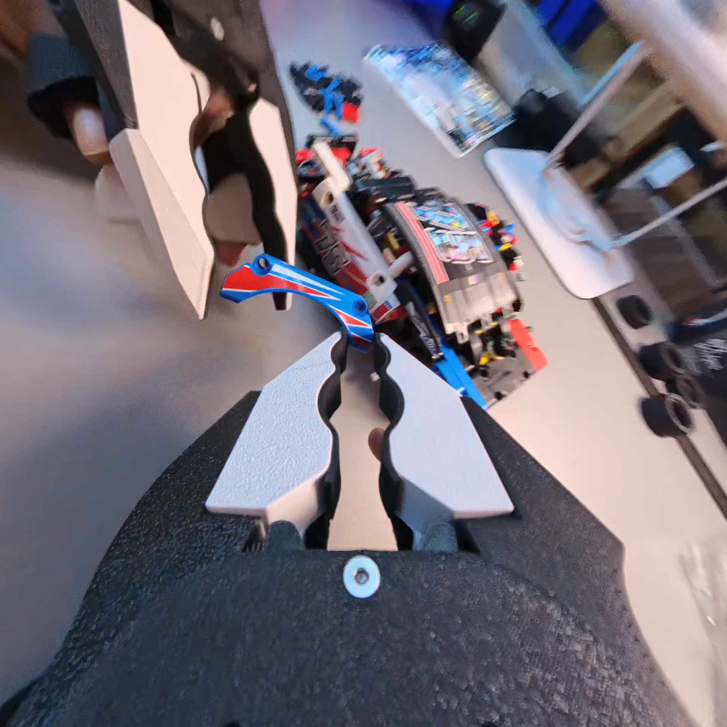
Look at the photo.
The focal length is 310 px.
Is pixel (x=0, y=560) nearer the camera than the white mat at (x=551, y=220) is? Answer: yes
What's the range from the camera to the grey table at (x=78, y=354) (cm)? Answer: 15 cm
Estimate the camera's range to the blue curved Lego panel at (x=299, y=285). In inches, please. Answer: 5 in
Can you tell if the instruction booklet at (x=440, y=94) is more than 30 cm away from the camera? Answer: yes
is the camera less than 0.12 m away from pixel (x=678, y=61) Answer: no
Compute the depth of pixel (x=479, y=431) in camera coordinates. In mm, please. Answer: 82 mm
